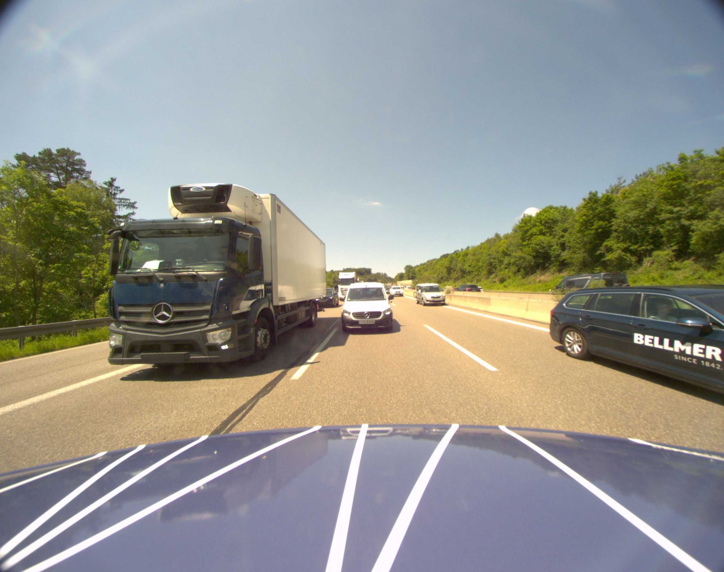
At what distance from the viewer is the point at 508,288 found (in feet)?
196

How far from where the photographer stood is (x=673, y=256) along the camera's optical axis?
3334 centimetres

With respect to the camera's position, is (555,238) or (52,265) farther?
(555,238)

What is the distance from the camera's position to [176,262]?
237 inches

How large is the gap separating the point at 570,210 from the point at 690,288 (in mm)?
32527

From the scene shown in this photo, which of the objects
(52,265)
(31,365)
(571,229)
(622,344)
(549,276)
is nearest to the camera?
(622,344)

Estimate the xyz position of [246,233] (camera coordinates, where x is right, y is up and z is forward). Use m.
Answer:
(-2.39, 1.08, 5.57)

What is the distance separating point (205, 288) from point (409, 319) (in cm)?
1037

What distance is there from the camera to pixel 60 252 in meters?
18.1

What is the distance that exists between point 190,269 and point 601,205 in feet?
185

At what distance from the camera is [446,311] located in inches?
665

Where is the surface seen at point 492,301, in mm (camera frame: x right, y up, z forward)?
(7166, -892, 14616)

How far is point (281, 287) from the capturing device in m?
6.97

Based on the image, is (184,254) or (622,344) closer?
(622,344)

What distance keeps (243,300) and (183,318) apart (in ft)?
3.32

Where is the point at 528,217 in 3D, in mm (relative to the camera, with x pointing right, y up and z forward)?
(38948, 15905, 62412)

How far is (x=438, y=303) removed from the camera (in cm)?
2136

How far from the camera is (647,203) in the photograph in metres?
34.4

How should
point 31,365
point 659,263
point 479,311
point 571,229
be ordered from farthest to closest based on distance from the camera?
point 571,229
point 659,263
point 479,311
point 31,365

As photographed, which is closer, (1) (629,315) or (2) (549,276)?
(1) (629,315)

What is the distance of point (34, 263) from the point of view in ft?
51.4

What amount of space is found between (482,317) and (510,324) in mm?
2624

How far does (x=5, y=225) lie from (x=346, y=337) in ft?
63.6
